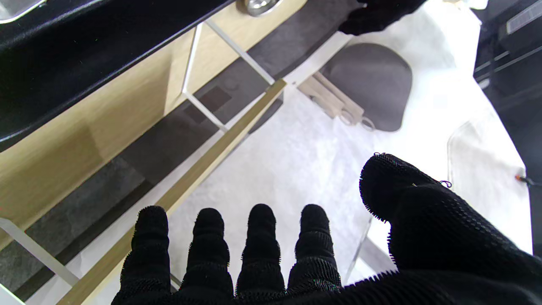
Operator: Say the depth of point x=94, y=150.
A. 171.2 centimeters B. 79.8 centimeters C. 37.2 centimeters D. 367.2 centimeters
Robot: C
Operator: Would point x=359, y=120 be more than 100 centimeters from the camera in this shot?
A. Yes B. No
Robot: B
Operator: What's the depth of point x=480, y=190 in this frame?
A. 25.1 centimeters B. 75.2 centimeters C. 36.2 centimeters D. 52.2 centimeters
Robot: B
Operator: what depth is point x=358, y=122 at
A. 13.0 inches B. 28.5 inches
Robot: B
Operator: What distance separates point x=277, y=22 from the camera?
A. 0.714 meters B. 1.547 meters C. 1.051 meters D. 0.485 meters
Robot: A
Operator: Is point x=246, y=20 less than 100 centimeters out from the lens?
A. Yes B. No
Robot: A
